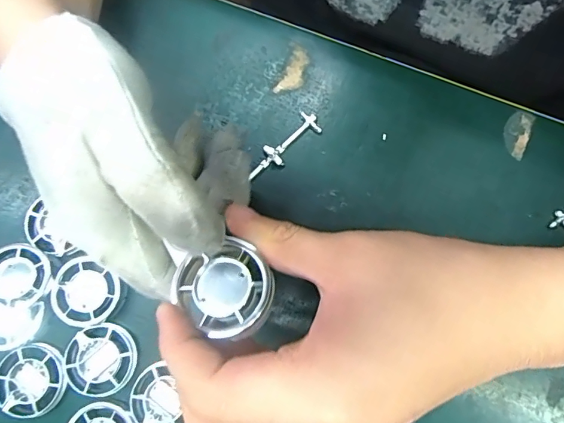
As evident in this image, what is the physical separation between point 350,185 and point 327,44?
0.310ft

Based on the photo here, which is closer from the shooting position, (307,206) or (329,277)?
(329,277)

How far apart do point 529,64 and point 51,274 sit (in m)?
0.388

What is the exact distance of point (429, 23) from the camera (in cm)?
34.6

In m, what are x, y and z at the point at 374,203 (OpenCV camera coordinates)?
(0.056, -0.005, 0.259)

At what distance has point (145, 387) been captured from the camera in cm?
24.8

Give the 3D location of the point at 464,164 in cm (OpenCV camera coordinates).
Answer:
(11.2, -2.9, 26.0)

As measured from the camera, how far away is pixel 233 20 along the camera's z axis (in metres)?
0.296

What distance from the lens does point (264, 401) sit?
0.134 meters

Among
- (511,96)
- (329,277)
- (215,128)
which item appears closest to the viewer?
(329,277)

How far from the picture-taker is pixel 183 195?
0.156 m

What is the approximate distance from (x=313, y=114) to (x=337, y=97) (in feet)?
0.063

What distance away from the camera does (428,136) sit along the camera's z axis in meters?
0.265

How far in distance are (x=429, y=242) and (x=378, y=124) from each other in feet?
0.432

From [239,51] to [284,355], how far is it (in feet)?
0.700

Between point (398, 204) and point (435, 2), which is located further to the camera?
point (435, 2)

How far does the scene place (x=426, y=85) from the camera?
271 mm

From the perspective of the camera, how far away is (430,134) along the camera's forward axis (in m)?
0.265

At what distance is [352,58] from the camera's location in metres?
0.276

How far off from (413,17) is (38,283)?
1.071ft

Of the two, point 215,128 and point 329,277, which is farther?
point 215,128

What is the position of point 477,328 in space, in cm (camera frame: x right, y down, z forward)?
(6.8, 4.1, 14.8)

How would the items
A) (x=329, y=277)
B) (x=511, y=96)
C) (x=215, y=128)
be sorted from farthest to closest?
(x=511, y=96), (x=215, y=128), (x=329, y=277)
